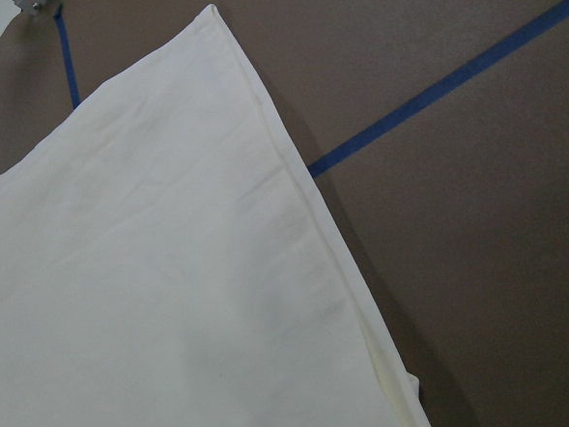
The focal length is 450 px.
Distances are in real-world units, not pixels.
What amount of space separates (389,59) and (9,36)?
0.492 metres

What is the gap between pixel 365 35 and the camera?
296 mm

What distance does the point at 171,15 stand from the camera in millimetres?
400

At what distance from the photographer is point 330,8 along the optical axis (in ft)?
1.036

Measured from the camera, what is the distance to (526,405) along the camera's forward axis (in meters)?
0.201

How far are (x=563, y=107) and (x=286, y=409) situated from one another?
216mm

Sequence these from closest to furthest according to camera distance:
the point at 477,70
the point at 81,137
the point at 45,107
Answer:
the point at 477,70
the point at 81,137
the point at 45,107

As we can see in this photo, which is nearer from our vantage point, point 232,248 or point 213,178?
point 232,248

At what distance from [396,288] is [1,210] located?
396 millimetres

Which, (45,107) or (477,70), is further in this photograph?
(45,107)

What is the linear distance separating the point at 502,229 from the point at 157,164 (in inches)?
9.93

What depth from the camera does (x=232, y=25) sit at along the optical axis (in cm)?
35.9

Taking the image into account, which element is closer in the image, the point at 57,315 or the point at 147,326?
the point at 147,326

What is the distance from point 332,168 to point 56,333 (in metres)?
0.255

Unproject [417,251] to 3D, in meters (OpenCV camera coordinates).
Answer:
(0.072, 0.021, 0.242)

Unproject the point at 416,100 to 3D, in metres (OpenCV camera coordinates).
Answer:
(0.079, -0.067, 0.266)

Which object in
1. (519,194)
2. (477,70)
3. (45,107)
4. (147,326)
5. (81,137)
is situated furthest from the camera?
(45,107)

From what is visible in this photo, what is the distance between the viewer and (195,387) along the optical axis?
0.281 meters

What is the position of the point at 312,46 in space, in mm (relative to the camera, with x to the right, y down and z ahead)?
(20, -118, 315)

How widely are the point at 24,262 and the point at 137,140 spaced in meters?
0.154

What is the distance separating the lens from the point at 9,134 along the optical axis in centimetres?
47.7

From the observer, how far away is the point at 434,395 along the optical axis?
0.220 meters

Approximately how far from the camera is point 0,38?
0.547 meters
